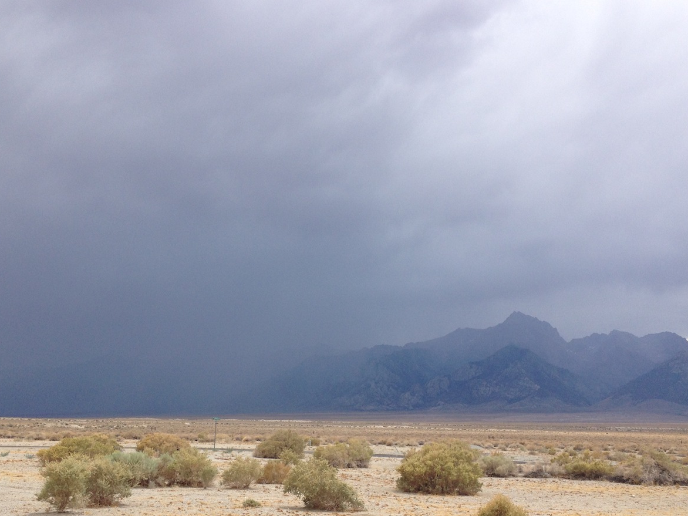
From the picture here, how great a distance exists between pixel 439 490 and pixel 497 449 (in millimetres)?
31659

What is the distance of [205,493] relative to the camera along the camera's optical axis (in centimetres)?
2275

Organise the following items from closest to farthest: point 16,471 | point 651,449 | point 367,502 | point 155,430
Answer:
point 367,502
point 16,471
point 651,449
point 155,430

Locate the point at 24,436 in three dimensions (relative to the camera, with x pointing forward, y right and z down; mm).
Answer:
(55651, -28793, 16185)

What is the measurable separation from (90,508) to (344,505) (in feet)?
25.8

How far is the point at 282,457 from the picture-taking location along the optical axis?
1302 inches

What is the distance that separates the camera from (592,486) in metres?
30.2

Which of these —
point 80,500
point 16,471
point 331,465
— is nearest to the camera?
point 80,500

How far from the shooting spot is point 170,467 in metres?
25.0

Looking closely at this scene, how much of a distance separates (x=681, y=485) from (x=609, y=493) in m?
6.53

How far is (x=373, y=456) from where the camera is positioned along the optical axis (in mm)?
45585

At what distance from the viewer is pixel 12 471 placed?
28.3m

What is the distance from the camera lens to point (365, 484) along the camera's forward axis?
27805mm

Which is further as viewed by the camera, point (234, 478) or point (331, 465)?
point (331, 465)

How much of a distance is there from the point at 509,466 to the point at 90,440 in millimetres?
21509

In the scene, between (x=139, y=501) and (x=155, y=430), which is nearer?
(x=139, y=501)

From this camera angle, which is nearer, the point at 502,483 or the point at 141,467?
the point at 141,467

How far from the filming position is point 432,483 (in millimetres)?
25926

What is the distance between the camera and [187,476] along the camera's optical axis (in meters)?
25.0

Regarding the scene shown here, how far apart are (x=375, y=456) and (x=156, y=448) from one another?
17.2 m

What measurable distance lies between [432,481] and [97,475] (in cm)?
1331

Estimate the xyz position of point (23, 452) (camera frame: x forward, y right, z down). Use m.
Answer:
(39.45, -20.49, 12.53)

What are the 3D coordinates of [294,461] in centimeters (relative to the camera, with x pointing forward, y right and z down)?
(2602, -203, 842)
